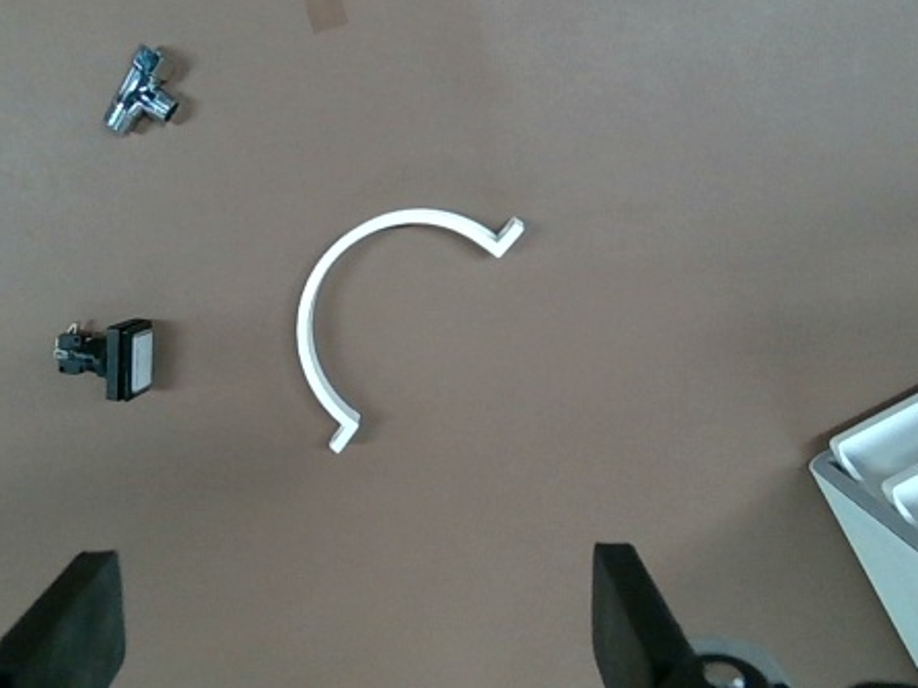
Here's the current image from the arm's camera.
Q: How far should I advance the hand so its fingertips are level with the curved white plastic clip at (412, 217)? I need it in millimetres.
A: 370 millimetres
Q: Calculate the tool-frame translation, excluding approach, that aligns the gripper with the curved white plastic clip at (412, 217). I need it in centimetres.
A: Right by 1.0 centimetres, up by 6.0 centimetres
